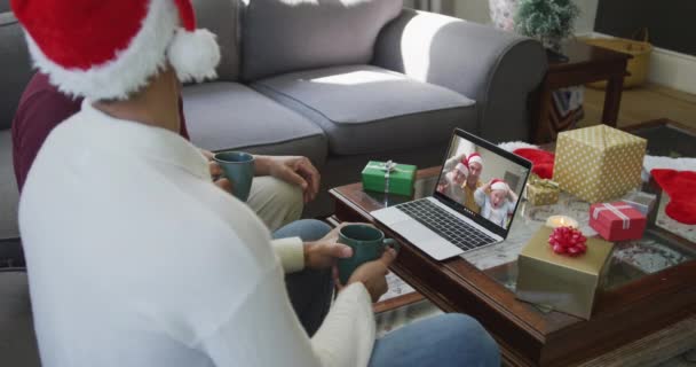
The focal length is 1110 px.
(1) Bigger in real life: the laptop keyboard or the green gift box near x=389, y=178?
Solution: the laptop keyboard
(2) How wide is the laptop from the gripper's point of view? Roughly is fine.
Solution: 25 centimetres
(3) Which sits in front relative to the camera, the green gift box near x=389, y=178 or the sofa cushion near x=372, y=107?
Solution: the green gift box
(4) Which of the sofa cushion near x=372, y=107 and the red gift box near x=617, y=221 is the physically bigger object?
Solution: the sofa cushion
